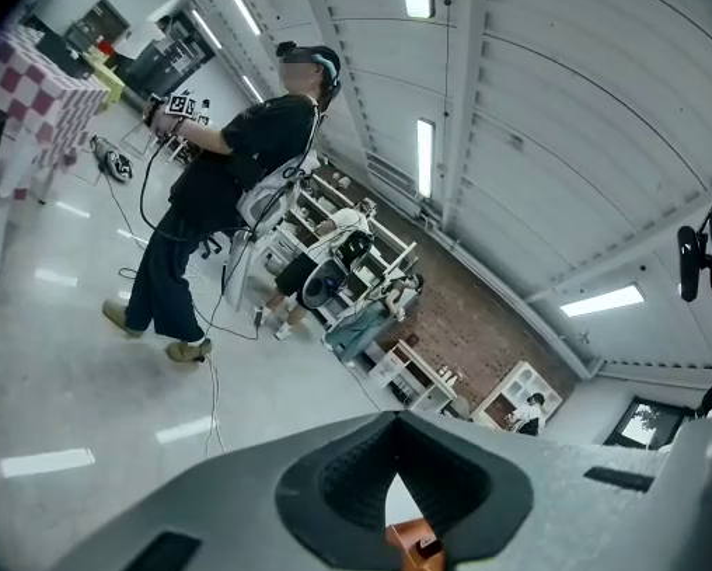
From the camera, how far is the spot at (561, 285) (feet)? Leave out the unit. 6.6
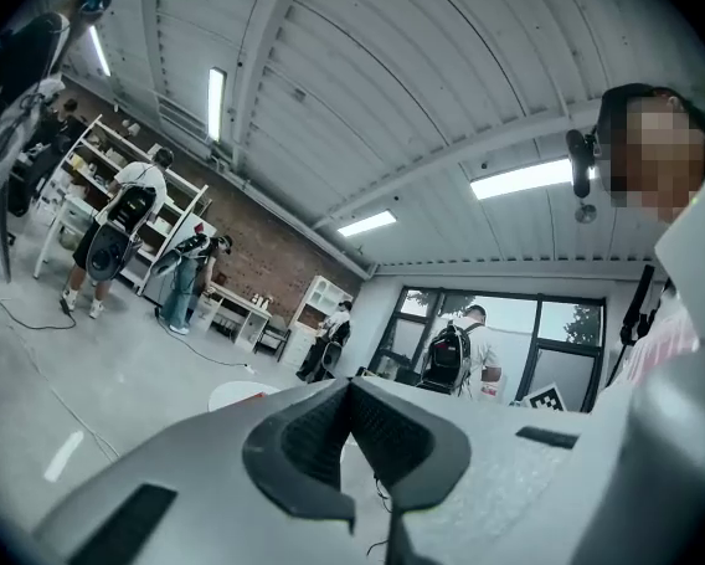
From the camera, how far is the spot at (309, 128) (feet)? Leave out the unit. 6.5
